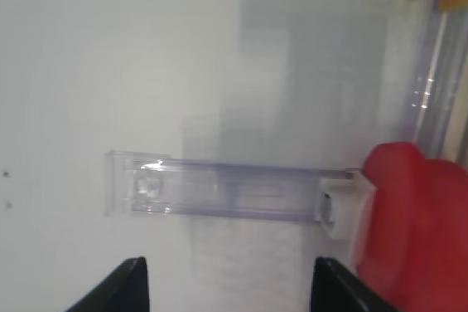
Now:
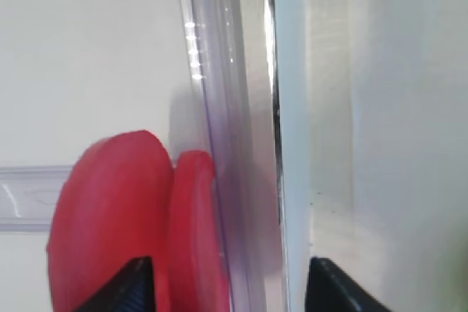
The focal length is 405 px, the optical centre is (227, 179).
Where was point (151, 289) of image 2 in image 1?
on the gripper
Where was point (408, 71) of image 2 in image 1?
out of view
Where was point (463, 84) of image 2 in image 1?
out of view
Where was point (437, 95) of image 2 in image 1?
out of view
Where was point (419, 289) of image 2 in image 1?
out of view
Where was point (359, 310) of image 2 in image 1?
on the gripper
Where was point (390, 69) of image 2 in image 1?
out of view
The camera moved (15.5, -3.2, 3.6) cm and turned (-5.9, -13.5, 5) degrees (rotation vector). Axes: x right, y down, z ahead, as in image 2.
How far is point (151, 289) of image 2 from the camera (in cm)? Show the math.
Same point in image 1: it moves with the camera, so can't triangulate
Estimated depth ≈ 11.3 cm
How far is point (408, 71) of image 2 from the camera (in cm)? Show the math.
Same point in image 1: out of view, so can't triangulate
Estimated depth ≈ 14.2 cm
